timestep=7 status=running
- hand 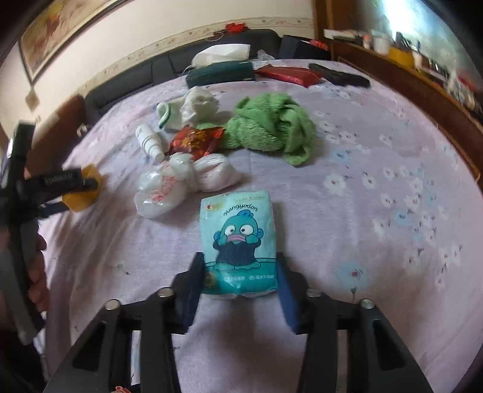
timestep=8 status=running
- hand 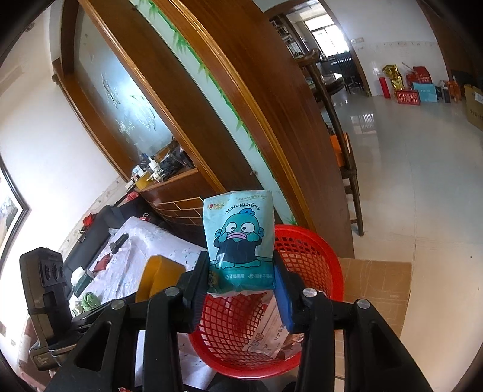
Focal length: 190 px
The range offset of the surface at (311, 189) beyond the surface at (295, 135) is 56 millimeters.
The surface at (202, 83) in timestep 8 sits 442 millimeters from the camera.
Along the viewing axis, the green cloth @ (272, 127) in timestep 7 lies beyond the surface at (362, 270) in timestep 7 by 53 millimeters.
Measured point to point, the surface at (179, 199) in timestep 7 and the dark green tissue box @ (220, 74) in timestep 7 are 304 millimeters apart.
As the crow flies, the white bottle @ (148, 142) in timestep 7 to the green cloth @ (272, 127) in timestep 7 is 156 millimeters.
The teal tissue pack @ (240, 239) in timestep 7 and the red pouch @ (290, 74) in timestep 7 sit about 380 millimeters from each other.
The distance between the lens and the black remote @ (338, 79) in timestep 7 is 288 millimeters.
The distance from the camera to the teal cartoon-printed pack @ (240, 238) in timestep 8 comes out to 106 millimeters.
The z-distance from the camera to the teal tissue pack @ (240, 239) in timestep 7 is 111 millimeters.
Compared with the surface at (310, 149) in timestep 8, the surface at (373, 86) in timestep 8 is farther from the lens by 1719 millimeters.
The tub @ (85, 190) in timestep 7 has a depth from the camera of 181 millimeters.
